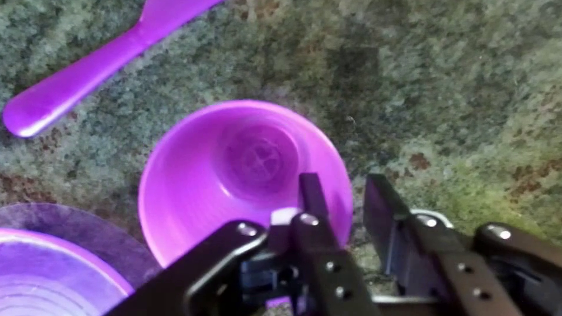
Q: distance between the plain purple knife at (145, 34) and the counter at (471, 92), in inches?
Just about 6.7 in.
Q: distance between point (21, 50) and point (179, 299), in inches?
Just about 7.9 in.
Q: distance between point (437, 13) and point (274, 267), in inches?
Just about 6.4 in.
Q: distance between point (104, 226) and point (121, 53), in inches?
Just about 3.9 in.
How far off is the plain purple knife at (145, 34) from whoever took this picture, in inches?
Looks like 8.7 in.
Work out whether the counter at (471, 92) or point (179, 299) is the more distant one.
The counter at (471, 92), I'd say.
